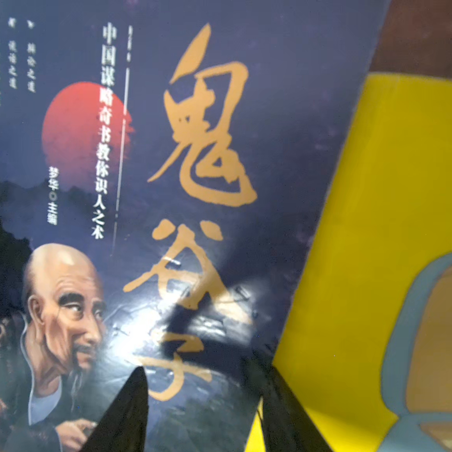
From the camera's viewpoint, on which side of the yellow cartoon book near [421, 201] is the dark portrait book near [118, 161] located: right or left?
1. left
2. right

1.

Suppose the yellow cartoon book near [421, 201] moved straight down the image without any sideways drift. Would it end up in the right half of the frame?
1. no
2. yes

2.

